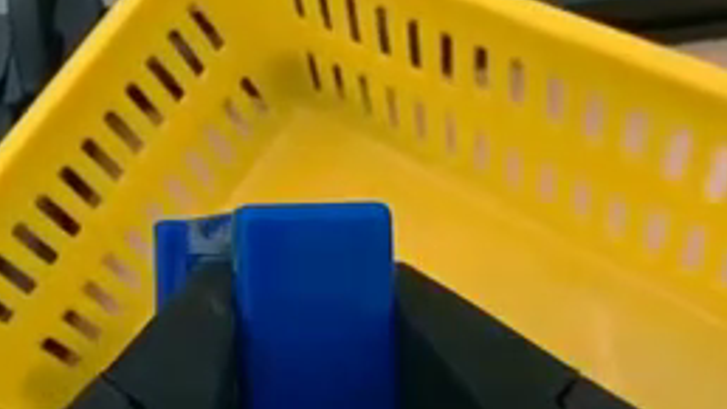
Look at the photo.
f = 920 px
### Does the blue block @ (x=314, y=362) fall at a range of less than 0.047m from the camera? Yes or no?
no

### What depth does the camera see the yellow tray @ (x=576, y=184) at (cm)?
approx. 18.4cm

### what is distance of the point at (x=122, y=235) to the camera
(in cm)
approx. 19.4cm

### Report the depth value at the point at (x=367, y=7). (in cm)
approx. 17.9cm

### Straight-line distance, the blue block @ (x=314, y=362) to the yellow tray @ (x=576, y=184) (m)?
approx. 0.107m

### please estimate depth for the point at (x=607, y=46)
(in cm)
approx. 15.1cm

